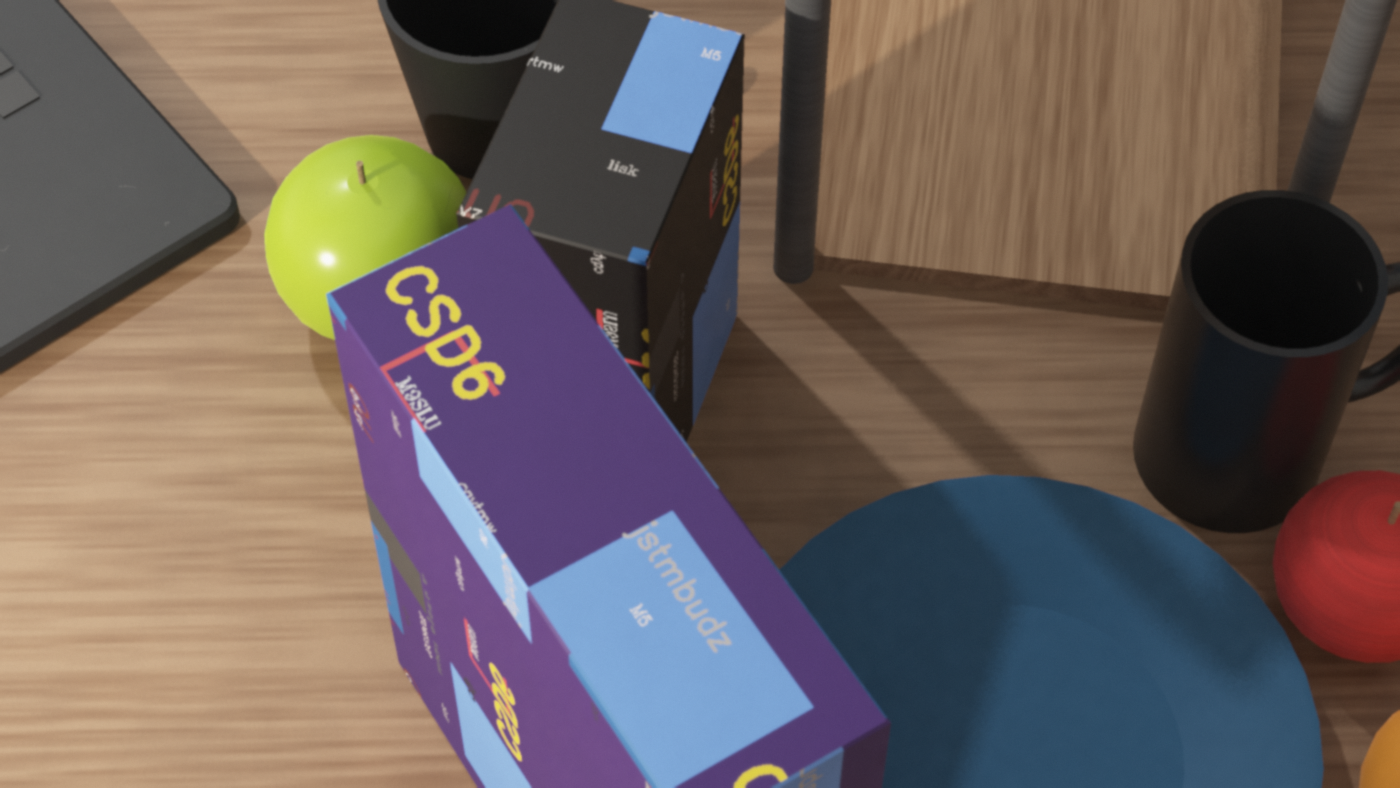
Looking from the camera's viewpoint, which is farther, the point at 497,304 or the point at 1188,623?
the point at 1188,623

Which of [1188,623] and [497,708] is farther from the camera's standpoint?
[1188,623]

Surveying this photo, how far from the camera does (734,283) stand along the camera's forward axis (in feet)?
3.096

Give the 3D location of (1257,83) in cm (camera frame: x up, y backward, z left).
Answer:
(11.8, -101.6, -21.2)

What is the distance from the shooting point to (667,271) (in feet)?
2.695

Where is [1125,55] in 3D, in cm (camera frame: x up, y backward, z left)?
(13.0, -102.3, -16.3)

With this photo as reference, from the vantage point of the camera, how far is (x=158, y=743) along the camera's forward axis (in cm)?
87.4

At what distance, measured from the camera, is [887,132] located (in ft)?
3.288

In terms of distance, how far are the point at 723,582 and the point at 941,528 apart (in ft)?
0.824

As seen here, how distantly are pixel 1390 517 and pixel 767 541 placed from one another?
0.208 meters

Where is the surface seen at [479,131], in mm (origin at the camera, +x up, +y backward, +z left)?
(95, -968, 80)

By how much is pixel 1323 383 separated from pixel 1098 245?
0.148m

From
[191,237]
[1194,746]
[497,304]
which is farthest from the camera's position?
[191,237]

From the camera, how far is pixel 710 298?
2.971 ft

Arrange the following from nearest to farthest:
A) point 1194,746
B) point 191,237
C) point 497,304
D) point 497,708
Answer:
point 497,304, point 497,708, point 1194,746, point 191,237

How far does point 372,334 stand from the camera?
0.703 m

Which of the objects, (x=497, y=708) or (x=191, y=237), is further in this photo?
(x=191, y=237)

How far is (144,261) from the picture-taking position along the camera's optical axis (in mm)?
965

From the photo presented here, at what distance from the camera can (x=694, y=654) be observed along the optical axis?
652mm

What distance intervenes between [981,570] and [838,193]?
0.165 meters

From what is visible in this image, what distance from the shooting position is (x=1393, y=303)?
3.188 ft

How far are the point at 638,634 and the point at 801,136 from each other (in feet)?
0.959

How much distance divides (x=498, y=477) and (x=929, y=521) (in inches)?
10.19
